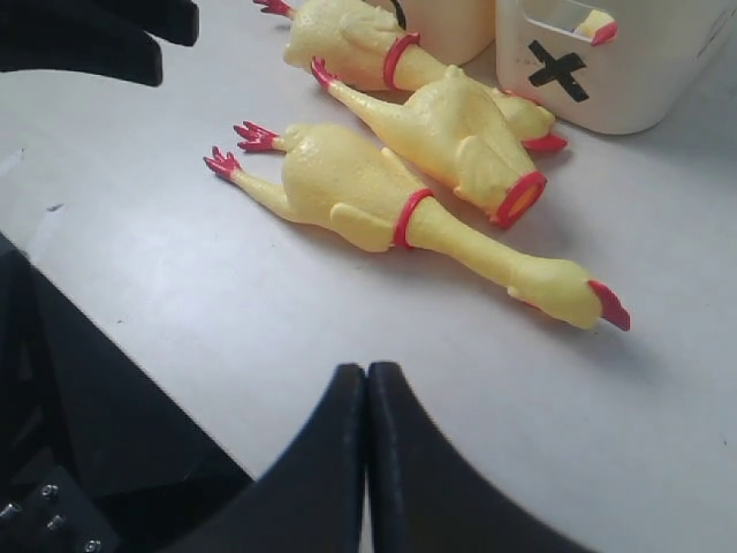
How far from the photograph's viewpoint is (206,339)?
1.403ft

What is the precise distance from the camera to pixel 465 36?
53.1cm

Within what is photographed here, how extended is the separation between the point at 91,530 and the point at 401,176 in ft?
0.991

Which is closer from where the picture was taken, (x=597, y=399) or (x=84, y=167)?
(x=597, y=399)

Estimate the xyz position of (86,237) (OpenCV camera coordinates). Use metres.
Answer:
(-0.245, -0.013, 0.503)

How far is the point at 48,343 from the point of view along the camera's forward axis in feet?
1.712

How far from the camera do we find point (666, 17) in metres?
0.377

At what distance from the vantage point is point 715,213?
427 mm

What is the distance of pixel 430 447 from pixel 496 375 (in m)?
0.313

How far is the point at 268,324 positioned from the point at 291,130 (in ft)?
0.483

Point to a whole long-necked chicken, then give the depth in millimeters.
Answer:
[357,195], 409 millimeters

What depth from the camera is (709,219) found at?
16.73 inches

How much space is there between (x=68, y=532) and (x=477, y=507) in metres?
0.354

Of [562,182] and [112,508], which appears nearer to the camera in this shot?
[562,182]

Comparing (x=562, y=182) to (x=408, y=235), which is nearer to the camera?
(x=408, y=235)

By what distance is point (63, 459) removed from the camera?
0.565m

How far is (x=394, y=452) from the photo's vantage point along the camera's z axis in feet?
0.270

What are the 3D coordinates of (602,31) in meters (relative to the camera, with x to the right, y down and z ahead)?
(0.168, -0.157, 0.407)
